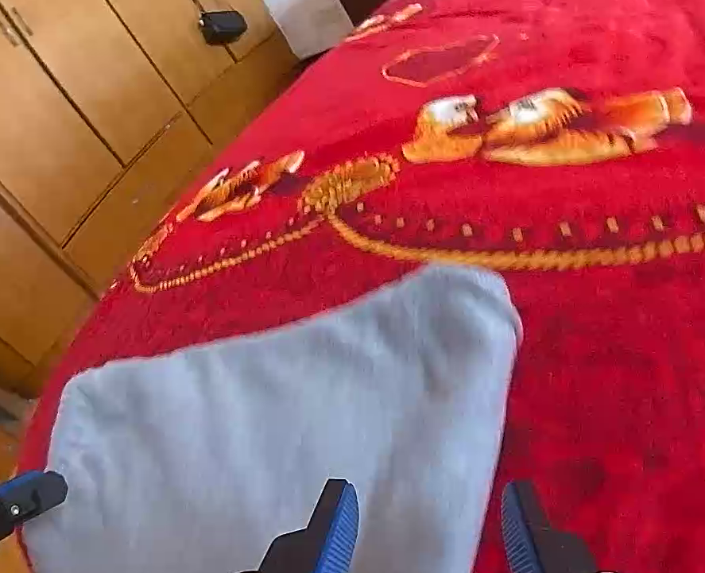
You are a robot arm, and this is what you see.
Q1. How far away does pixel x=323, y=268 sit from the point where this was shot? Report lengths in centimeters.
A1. 30.0 cm

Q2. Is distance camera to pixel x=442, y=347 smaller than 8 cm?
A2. no

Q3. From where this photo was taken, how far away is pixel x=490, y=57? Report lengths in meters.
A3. 0.447 m

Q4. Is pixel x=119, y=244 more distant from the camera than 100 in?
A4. no

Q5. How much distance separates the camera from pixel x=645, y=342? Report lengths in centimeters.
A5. 15.8 cm

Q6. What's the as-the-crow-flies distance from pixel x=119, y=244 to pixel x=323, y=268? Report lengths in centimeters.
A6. 167.4 cm

